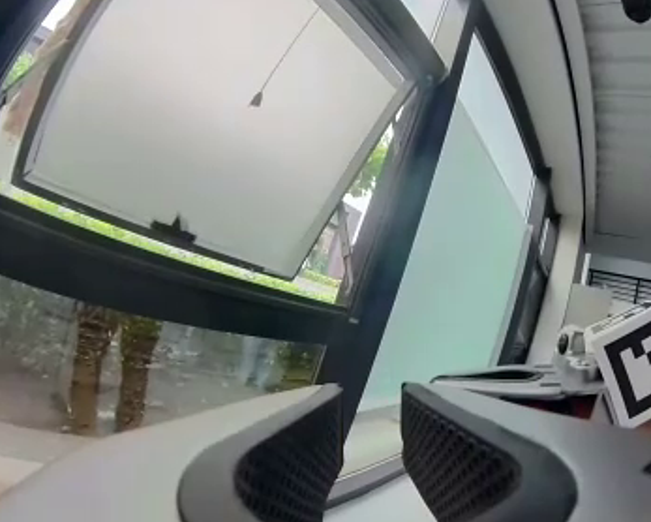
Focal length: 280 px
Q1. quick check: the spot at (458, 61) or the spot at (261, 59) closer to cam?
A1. The spot at (261, 59).

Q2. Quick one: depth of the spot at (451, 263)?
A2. Around 119.1 cm.

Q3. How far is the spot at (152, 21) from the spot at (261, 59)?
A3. Around 27.3 cm.

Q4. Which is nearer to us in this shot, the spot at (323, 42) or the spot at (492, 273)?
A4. The spot at (323, 42).

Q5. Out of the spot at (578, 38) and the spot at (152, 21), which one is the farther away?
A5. The spot at (578, 38).

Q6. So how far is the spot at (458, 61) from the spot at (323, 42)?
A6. Around 47.0 cm.

